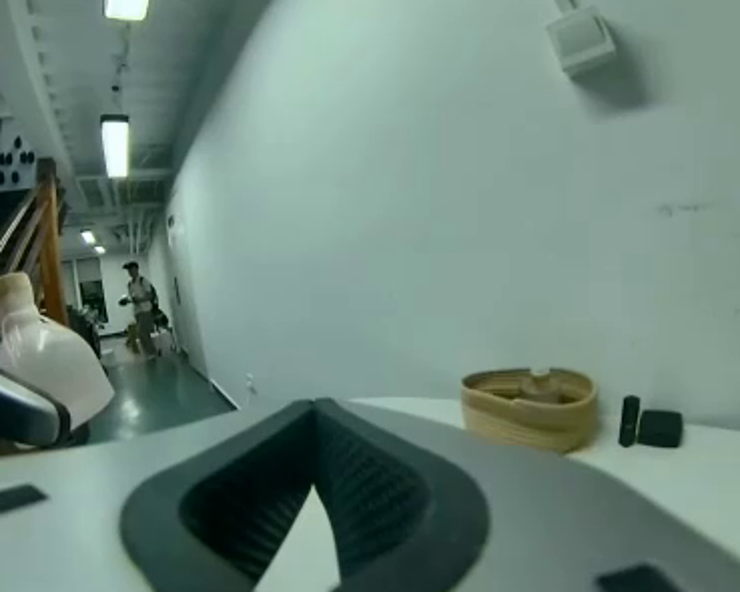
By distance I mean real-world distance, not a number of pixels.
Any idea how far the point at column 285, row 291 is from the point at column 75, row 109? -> 241.0 cm
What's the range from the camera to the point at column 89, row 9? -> 70.0 cm
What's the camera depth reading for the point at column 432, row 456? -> 7.2 cm
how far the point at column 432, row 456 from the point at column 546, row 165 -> 53.2 cm
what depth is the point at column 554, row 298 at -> 49.9 cm
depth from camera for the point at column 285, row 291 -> 119.2 cm
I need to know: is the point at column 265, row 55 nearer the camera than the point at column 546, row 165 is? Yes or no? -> no
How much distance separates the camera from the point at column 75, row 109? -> 138.3 cm
